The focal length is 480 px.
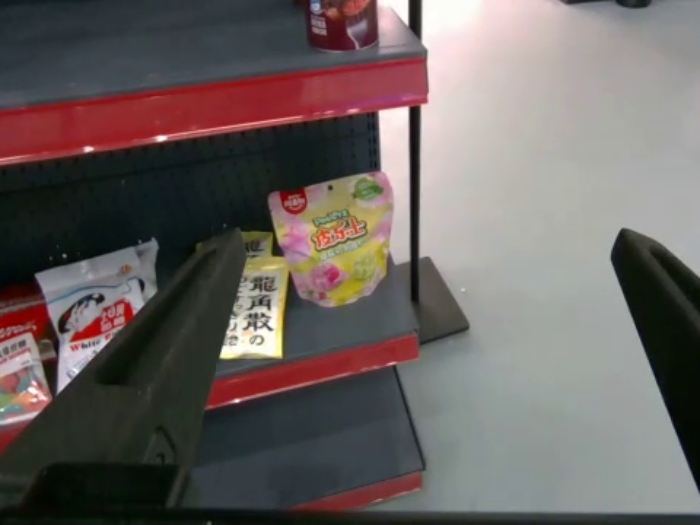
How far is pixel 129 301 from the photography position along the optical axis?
0.744m

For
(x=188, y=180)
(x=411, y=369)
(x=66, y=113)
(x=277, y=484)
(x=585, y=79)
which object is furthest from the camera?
(x=585, y=79)

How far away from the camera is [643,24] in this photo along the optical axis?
271.6cm

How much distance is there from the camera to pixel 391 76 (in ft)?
1.364

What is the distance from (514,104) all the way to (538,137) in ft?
0.872

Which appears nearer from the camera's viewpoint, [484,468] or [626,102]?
[484,468]

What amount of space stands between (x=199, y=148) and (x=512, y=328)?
0.974 m

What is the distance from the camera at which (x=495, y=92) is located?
2212mm

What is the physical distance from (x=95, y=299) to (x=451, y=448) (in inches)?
32.02

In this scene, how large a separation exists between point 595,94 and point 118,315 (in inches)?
88.95

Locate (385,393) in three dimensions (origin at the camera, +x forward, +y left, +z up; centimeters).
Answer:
(110.1, -8.7, -30.1)

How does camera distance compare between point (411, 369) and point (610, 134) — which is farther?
point (610, 134)

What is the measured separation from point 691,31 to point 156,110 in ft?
10.921

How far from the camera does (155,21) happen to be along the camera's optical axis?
53.0cm

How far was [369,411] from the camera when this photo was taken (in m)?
1.073

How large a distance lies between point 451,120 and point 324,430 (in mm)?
1502

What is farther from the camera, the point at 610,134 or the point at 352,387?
the point at 610,134

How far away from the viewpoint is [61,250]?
85.5cm

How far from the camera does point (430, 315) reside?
1.337 m

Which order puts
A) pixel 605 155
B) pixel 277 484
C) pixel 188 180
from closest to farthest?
pixel 188 180
pixel 277 484
pixel 605 155

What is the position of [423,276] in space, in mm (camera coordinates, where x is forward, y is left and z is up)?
(1433, -228, -43)

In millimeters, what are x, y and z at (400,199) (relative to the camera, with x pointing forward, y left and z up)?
(1778, -195, 233)

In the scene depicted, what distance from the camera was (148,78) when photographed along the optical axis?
0.406m
